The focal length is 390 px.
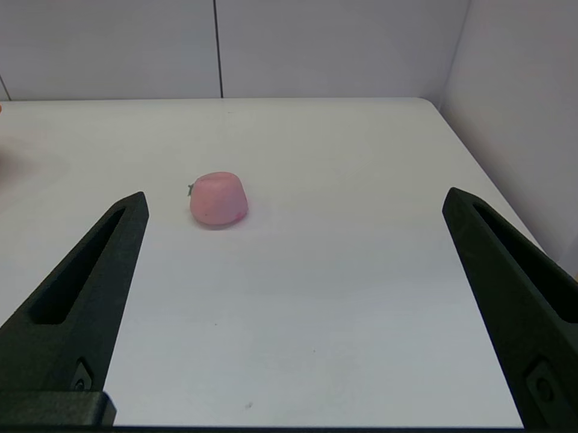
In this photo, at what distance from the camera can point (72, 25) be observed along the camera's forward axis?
589 mm

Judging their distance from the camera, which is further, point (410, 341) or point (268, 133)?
point (268, 133)

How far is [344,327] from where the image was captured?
13.81 inches

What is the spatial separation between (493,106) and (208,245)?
18.22 inches

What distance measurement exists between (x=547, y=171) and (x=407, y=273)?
0.23 meters

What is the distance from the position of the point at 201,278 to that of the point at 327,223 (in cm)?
15.8

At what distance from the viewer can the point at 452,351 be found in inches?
13.49

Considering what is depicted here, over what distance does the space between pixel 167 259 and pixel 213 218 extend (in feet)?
0.23

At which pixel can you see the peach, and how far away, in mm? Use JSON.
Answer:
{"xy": [218, 198], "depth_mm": 420}

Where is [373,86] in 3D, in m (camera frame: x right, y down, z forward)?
(0.148, -0.230, 0.718)

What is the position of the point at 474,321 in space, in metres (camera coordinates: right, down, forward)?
(0.167, 0.095, 0.368)

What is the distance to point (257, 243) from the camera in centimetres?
42.3

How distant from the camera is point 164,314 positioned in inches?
13.45

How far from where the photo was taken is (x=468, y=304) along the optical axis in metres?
0.38

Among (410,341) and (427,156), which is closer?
(410,341)

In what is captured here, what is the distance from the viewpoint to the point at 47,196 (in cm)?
45.9

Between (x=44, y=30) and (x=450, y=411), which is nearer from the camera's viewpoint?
(x=450, y=411)

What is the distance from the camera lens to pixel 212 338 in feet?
1.08
